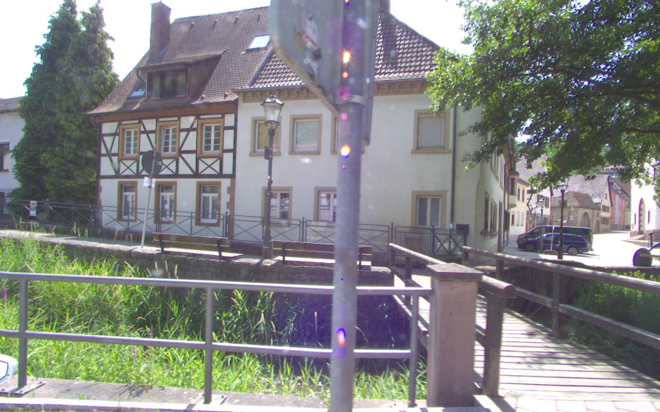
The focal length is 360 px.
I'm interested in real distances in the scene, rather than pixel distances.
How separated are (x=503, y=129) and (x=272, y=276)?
672cm

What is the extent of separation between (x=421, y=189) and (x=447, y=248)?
7.50 ft

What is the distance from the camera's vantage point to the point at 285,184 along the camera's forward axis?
1516 centimetres

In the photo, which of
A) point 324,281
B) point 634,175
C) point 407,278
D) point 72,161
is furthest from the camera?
point 72,161

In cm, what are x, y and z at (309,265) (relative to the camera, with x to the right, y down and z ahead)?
(-42, 117, 743)

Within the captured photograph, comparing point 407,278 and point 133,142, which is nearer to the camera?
point 407,278

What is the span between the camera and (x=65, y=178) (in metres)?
20.0

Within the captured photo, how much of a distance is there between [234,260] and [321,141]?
8.15 metres

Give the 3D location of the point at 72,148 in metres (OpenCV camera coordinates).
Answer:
(-13.80, -2.94, 20.01)

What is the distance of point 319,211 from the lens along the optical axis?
14.8 meters

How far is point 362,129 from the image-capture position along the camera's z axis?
6.53 ft

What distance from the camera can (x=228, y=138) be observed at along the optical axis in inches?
635

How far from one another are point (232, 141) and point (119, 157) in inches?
257

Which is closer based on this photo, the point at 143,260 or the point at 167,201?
the point at 143,260

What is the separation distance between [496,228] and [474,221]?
29.1 ft

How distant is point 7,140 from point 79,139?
7.50 metres

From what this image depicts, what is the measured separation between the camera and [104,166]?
61.1 feet

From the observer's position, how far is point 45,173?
67.0ft

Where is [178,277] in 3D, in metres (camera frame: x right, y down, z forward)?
(-3.33, 1.50, 8.02)

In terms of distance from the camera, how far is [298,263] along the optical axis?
7.58 metres

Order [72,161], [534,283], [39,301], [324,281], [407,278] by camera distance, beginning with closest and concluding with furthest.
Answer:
[407,278] → [324,281] → [39,301] → [534,283] → [72,161]

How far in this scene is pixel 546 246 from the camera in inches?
1027

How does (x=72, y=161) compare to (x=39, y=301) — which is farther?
(x=72, y=161)
